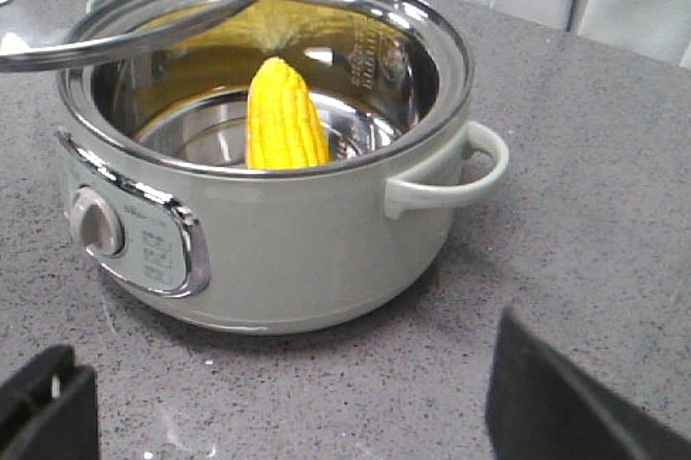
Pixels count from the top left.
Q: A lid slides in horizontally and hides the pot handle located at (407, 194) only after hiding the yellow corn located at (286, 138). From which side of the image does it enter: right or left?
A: Left.
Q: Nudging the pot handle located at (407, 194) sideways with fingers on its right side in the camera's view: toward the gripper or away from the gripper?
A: Toward the gripper.
